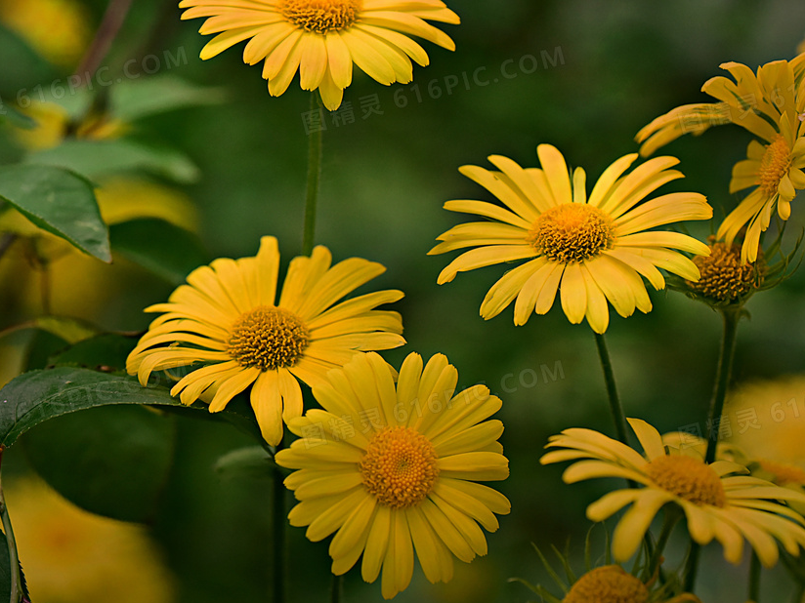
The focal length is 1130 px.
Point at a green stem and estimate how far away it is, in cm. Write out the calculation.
Position in the image: (313, 181)
Opposite edges: (308, 256), (317, 94)
Size in the image = √((317 − 308)² + (256 − 94)²) = 162 px
Physical size ≈ 3.5 cm
Distance from the camera = focal length × physical size ÷ size in the image = 1130 × 3.5 ÷ 162 = 24.4 cm
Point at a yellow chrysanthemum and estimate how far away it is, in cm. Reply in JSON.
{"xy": [690, 492], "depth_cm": 19.2}
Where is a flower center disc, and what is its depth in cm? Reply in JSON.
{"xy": [605, 602], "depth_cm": 19.4}
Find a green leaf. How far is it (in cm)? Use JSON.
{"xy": [75, 397], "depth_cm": 21.3}
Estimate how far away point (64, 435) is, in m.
0.253
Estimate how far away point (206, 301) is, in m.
0.238
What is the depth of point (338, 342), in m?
0.226
